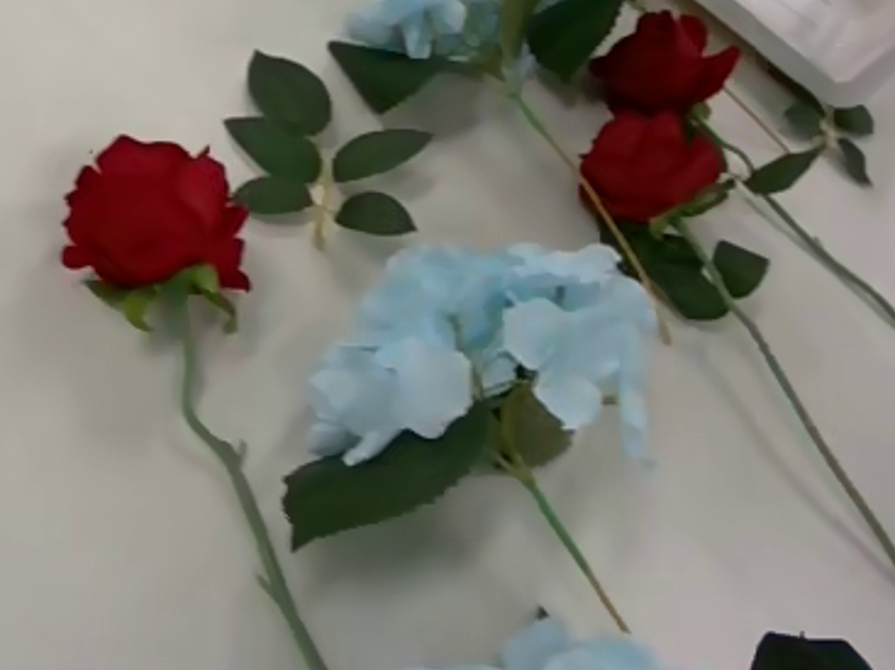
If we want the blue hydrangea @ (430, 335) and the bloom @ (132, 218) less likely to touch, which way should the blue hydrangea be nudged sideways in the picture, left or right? Right
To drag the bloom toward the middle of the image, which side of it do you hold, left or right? Right
